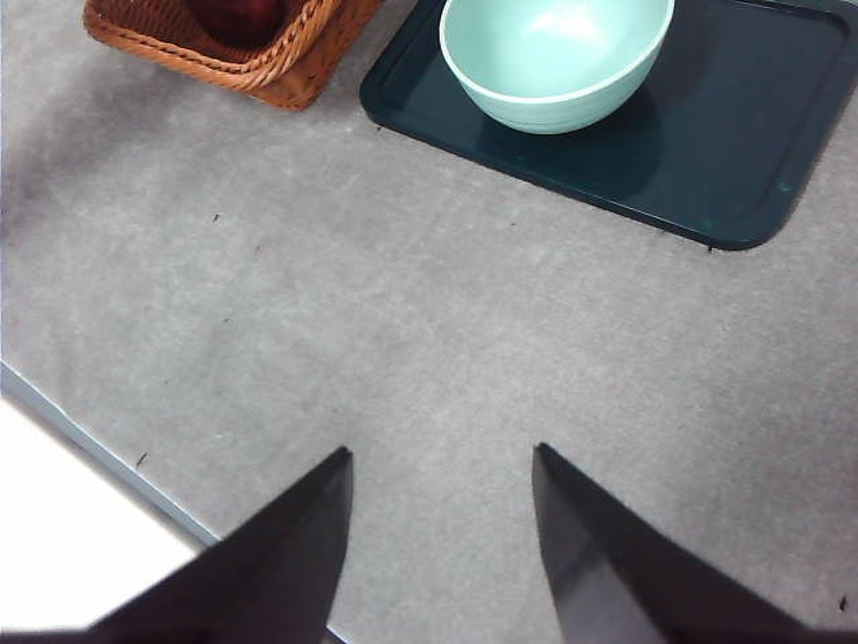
Query: If the camera swivels sideways, in which direction, left or right, is the basket @ (287, 73) lost before it is ever centred?
Result: right
Query: To move the tray @ (707, 154) away from the middle of the image, do I slide it right or left?
Result: right
